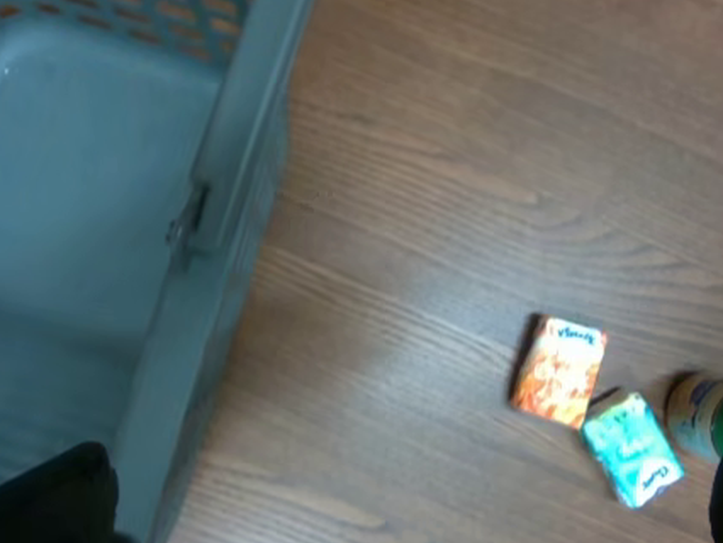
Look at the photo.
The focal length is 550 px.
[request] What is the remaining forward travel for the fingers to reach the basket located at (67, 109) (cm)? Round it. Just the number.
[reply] 34
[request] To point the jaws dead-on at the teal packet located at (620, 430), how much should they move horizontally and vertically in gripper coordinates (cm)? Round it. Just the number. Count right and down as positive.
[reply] [17, 21]
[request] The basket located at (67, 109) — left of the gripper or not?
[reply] yes
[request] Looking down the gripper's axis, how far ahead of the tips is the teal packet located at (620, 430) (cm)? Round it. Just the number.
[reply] 25
